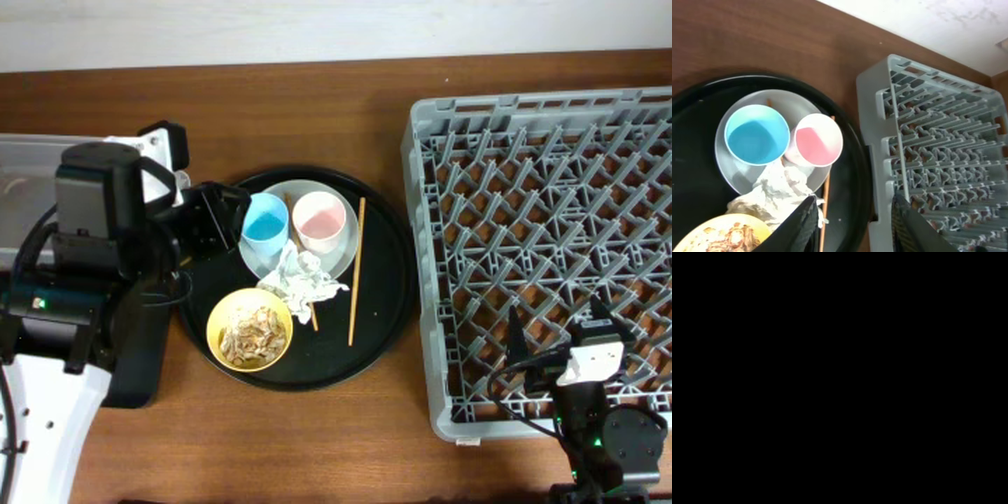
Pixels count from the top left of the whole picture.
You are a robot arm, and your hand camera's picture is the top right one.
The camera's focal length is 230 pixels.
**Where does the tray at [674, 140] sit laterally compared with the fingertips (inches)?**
left 10 in

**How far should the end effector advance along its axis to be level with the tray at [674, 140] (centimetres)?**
around 19 cm

